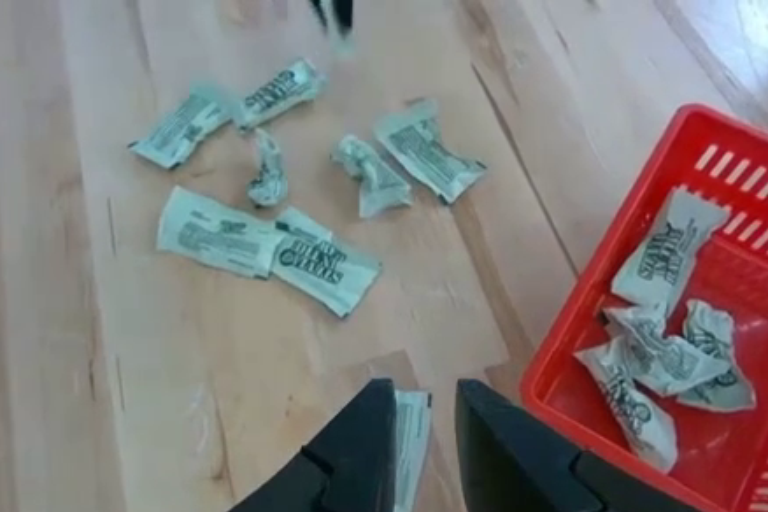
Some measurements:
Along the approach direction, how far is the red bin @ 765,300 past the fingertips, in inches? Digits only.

5.9

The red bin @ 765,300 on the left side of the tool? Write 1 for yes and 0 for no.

0

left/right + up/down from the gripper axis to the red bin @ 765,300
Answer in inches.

right 6.4, then down 1.2

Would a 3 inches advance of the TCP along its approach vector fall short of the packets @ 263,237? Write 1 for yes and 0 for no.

1

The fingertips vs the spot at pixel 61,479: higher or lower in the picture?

higher

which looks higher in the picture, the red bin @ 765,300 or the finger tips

the red bin @ 765,300

